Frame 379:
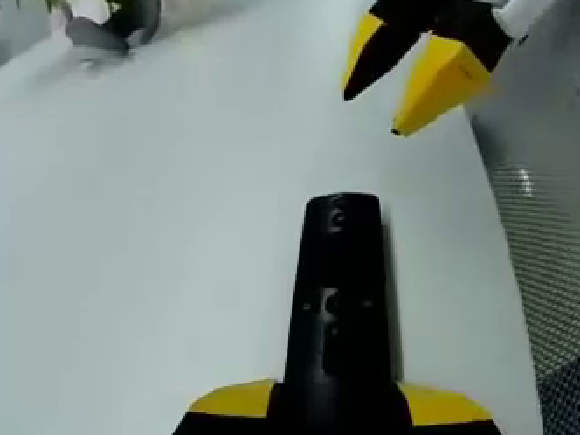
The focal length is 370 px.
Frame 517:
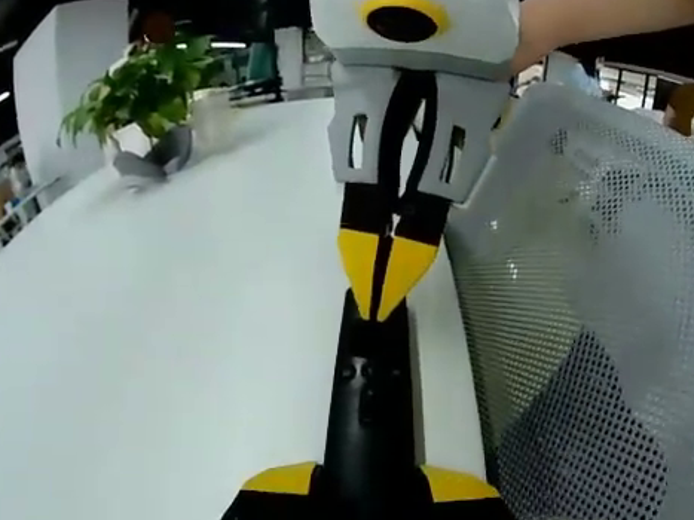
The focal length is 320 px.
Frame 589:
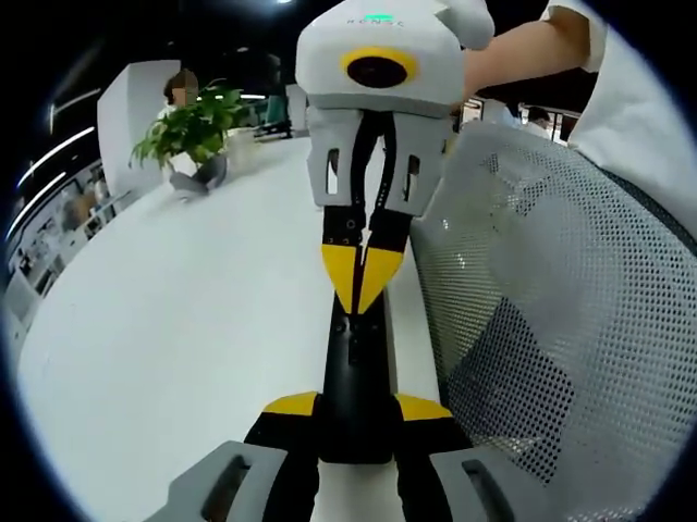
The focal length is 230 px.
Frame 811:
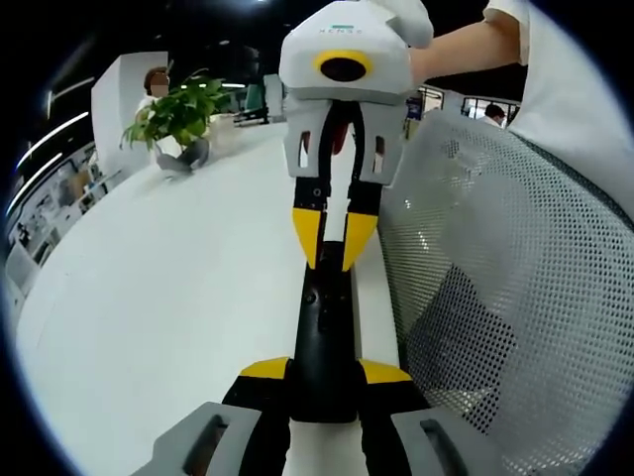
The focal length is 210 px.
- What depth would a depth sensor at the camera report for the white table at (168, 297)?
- 161mm
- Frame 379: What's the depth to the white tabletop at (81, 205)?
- 231mm
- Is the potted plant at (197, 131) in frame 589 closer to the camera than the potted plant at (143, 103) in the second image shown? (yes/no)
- yes
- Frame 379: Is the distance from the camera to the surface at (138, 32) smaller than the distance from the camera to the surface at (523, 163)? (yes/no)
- no
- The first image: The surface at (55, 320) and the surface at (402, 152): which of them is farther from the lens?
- the surface at (402, 152)
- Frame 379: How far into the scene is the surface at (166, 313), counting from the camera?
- 163mm
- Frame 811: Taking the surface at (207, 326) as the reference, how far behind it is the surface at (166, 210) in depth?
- 156mm
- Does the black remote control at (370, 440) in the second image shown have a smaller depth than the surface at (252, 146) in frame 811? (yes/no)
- yes
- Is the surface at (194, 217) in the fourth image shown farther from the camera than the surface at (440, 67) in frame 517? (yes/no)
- yes
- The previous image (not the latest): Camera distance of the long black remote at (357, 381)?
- 121mm
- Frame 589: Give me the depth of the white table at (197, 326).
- 163mm
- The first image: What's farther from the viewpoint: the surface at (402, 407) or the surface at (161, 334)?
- the surface at (161, 334)
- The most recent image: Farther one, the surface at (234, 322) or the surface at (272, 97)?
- the surface at (272, 97)
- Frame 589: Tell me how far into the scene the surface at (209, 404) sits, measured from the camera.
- 114mm
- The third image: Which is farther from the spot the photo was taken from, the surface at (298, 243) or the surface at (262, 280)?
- the surface at (298, 243)
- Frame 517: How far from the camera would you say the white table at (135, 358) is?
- 173mm
